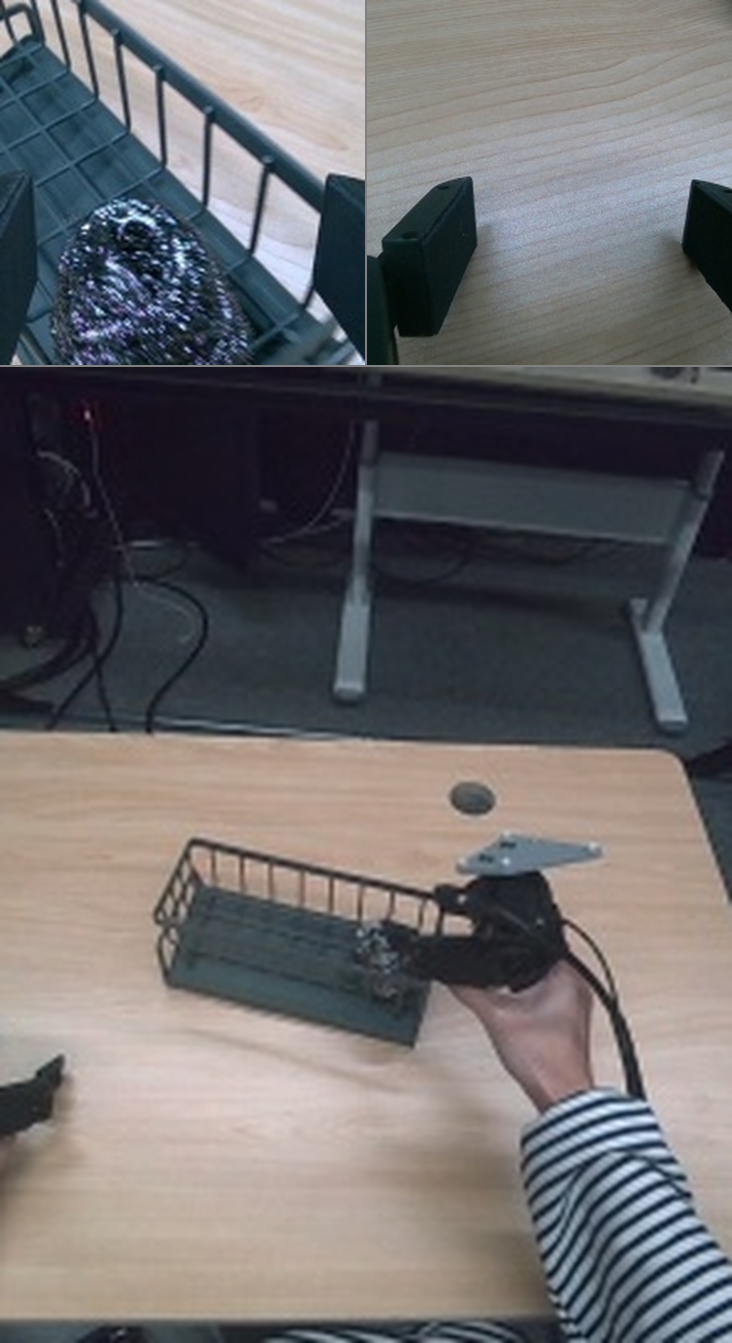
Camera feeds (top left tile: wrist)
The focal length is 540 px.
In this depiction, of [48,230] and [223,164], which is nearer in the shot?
[48,230]

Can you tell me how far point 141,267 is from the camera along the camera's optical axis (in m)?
0.138

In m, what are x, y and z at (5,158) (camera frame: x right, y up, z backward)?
(-0.089, 0.012, -0.263)

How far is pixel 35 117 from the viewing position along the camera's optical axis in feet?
0.897

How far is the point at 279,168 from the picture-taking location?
0.518 feet

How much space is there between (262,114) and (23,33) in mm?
177

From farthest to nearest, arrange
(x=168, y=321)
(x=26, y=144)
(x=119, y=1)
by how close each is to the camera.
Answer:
(x=119, y=1) > (x=26, y=144) > (x=168, y=321)

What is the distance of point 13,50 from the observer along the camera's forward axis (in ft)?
0.947

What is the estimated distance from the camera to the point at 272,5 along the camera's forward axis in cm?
37.1

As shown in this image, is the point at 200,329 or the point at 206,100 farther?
the point at 206,100

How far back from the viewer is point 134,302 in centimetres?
13.3

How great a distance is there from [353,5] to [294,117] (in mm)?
112

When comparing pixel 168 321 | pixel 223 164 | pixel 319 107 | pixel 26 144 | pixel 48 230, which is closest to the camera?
pixel 168 321

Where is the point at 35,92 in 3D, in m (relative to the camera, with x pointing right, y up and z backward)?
(-0.078, 0.047, -0.278)

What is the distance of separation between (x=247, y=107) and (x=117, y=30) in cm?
13.0

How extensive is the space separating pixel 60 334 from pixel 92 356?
13 mm

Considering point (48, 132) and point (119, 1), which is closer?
point (48, 132)

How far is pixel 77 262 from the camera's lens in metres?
0.143

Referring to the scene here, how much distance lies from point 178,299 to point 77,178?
5.10 inches

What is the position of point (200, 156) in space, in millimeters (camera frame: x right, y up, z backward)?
(9, 14, -289)

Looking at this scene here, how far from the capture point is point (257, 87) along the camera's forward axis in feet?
1.057

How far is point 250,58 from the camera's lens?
0.339 meters

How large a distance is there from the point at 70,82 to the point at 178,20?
4.62 inches
